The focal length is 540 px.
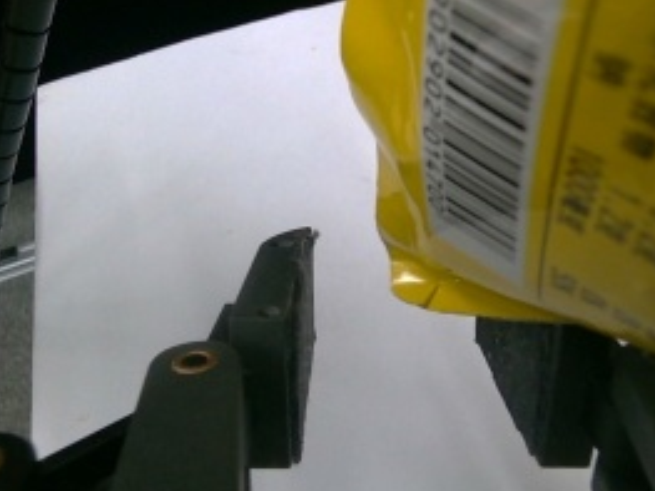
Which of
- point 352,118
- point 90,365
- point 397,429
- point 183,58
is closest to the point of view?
point 397,429

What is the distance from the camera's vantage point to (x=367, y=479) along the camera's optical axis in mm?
171

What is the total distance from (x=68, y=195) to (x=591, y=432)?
0.912ft

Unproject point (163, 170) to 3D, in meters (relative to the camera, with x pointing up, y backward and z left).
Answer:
(0.039, -0.287, 0.085)

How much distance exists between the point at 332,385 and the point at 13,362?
1.07 m

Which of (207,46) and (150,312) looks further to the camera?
(207,46)

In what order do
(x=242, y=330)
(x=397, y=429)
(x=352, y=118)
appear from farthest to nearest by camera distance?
(x=352, y=118), (x=397, y=429), (x=242, y=330)

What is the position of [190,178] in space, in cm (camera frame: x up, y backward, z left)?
(3.4, -28.0, 6.9)

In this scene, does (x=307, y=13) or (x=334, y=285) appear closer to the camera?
(x=334, y=285)

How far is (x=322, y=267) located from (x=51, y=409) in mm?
116

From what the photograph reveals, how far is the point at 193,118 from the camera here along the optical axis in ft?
1.03

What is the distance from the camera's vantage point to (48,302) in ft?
0.79

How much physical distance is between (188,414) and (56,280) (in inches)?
8.54

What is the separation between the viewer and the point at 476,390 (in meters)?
0.18

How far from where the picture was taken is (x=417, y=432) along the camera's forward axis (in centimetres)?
17.8

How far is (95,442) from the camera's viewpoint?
6.7 cm

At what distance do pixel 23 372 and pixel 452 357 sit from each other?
106.7cm

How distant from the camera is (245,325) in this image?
74mm

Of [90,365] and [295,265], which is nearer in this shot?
[295,265]

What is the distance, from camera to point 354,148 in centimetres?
27.5

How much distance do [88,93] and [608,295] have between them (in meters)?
0.35

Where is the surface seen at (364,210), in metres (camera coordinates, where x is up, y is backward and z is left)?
(0.016, -0.247, -0.017)

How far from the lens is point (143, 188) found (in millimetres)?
281
